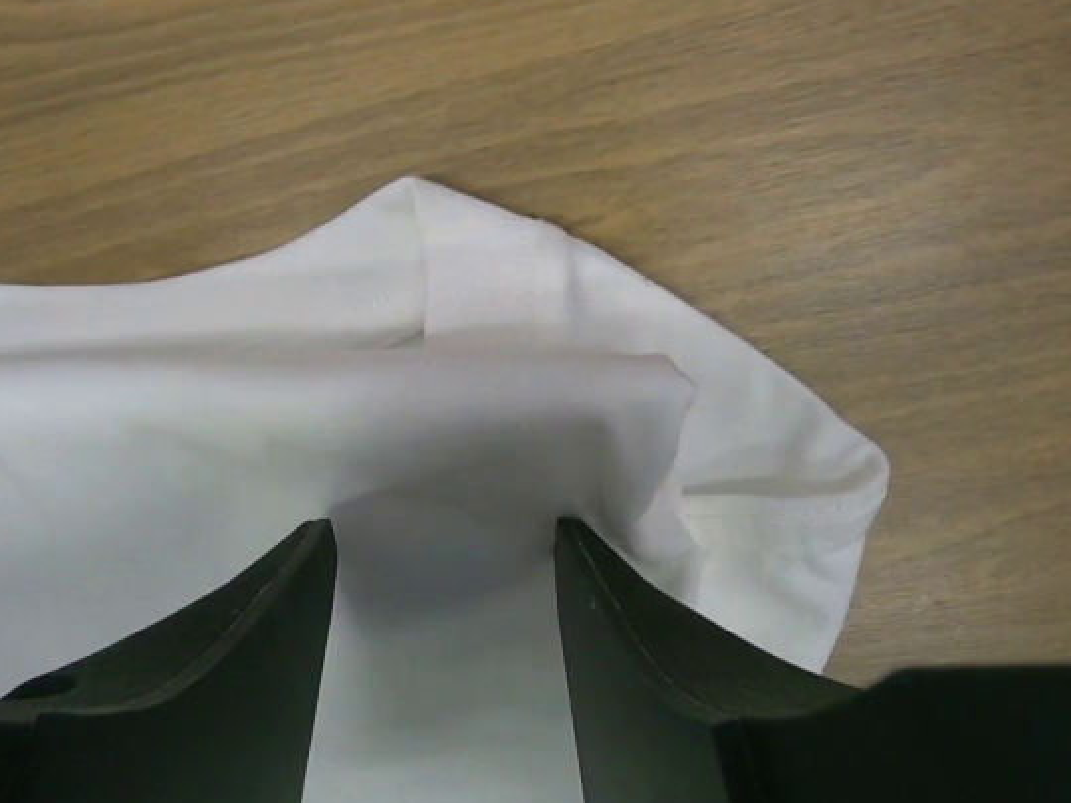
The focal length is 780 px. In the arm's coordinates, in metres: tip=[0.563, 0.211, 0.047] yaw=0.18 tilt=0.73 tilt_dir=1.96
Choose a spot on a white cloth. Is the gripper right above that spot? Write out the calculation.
White cloth: at (439, 375)
Where the gripper would land: (454, 525)
Error right in the picture ≈ -0.002 m
Error up in the picture ≈ 0.031 m
Picture right, in the arm's axes = (cos(yaw), sin(yaw)) = (cos(0.18), sin(0.18)) = (0.984, 0.179)
Picture up, in the arm's axes = (-sin(yaw), cos(yaw)) = (-0.179, 0.984)
Move = error right × picture right + error up × picture up = -0.002 × (0.984, 0.179) + 0.031 × (-0.179, 0.984) = (-0.008, 0.030) m
New position = tip + move = (0.563, 0.211) + (-0.008, 0.030) = (0.555, 0.241) m
Distance to move = √((-0.008)² + 0.030²) = 0.031 m
Lined up (within 0.02 m)? 0.031 ≥ 0.02, so no
